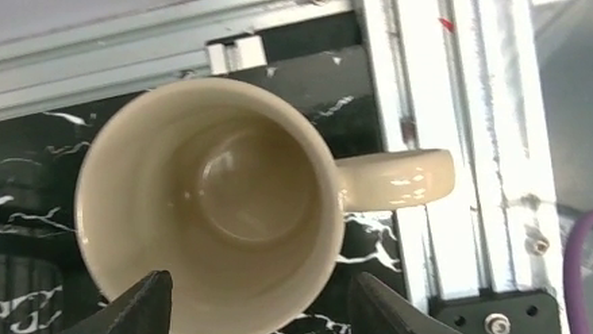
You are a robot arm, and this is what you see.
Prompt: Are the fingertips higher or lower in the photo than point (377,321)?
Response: higher

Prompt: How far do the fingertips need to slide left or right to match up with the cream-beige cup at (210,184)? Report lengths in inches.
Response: 1.2 left

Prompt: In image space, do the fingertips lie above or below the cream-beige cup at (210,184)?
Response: below

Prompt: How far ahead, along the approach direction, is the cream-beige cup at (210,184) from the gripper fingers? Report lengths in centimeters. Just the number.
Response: 13.3

